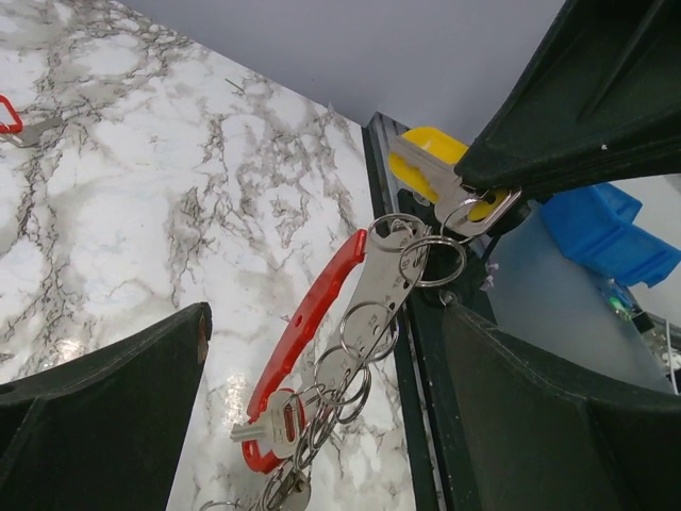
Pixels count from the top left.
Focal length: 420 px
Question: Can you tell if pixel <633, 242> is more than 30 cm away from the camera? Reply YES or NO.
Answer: YES

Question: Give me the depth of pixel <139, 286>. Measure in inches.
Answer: 11.7 in

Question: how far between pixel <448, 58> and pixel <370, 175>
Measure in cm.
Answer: 24.5 cm

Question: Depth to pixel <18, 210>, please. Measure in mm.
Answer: 286 mm

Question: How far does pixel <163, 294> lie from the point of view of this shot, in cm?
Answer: 30.3 cm

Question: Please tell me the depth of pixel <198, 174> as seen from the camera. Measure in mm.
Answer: 403 mm

